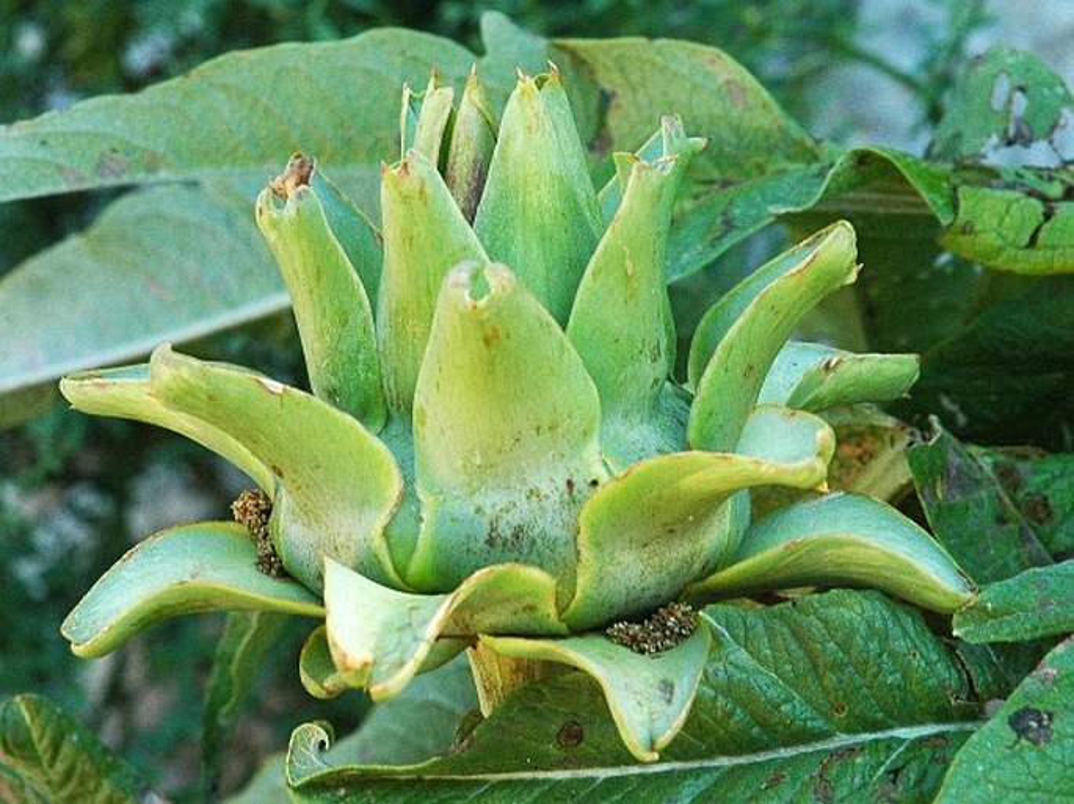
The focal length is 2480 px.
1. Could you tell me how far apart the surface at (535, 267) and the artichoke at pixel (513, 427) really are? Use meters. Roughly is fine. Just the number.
0.02
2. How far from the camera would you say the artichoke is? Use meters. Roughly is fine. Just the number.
0.32
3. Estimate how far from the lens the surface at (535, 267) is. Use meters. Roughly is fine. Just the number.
0.33
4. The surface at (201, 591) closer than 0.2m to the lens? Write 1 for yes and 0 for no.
0
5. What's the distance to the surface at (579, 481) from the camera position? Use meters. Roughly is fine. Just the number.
0.33
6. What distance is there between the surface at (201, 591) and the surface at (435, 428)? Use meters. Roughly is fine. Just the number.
0.04
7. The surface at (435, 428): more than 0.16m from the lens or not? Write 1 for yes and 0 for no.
1
